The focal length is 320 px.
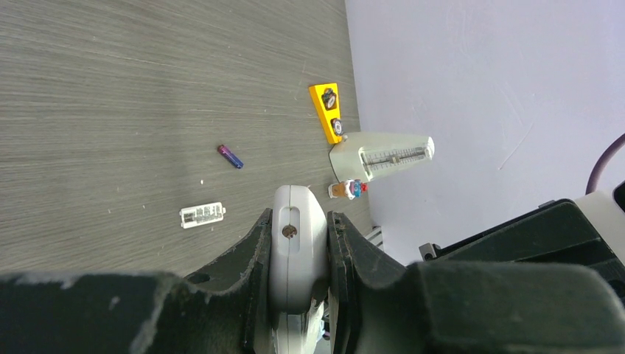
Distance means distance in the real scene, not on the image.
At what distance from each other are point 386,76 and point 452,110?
189mm

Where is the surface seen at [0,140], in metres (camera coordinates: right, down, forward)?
(-0.245, -0.029, 0.247)

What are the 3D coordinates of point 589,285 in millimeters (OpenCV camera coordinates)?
(30, 12, 34)

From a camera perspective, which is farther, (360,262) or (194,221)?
(194,221)

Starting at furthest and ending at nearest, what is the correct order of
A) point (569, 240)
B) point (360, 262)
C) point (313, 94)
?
point (313, 94)
point (569, 240)
point (360, 262)

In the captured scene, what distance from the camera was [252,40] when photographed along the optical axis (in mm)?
507

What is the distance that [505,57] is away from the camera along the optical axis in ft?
2.25

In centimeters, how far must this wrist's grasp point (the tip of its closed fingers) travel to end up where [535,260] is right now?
12.0

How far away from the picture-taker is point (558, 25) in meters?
0.63

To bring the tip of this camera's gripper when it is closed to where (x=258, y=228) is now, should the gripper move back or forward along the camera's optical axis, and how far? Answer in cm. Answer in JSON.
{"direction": "back", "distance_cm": 3.3}

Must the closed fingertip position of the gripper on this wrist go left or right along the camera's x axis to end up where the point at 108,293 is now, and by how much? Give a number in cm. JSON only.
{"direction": "left", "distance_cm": 1.8}

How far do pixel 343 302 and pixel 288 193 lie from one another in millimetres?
49

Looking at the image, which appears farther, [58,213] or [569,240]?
[58,213]

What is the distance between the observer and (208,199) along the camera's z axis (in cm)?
41.0

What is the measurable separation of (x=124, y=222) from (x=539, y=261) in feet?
1.13

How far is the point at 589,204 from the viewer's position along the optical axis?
16.6cm

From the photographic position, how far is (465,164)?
0.75m

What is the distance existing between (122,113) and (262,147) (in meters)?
0.21

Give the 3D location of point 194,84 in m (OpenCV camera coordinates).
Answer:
(-0.151, -0.119, 0.406)

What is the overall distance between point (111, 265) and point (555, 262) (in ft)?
1.16

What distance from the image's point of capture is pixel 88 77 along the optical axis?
30.3cm

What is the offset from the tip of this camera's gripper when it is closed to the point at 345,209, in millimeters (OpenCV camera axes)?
(78, 53, 584)

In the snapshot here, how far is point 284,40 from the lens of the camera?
1.901 ft

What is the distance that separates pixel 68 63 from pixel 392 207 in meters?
0.74

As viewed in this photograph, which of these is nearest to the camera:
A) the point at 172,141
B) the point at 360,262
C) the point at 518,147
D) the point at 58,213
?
the point at 360,262

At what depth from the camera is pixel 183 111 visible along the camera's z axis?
0.39 m

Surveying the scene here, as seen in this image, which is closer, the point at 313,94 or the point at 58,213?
the point at 58,213
